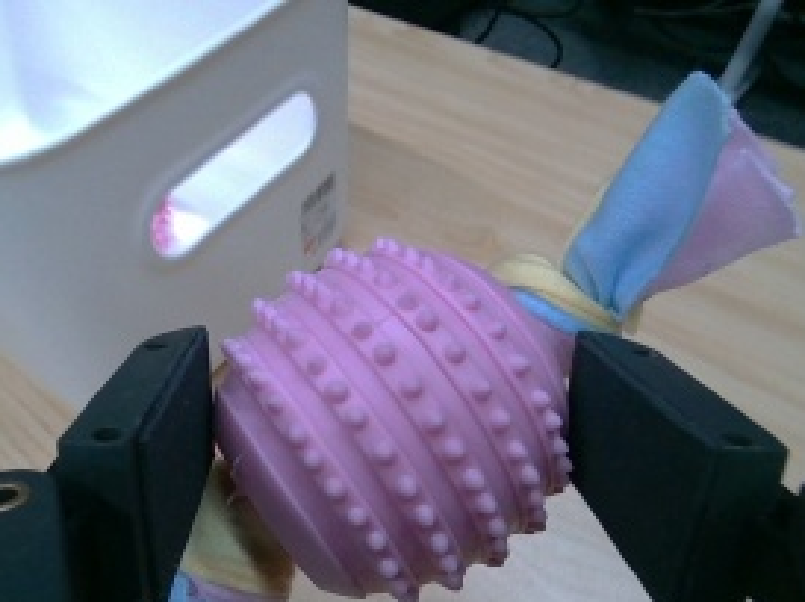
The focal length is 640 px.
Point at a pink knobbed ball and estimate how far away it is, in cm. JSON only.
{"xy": [393, 447], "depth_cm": 8.2}
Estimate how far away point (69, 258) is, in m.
0.19
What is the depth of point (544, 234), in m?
0.34
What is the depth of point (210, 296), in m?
0.25
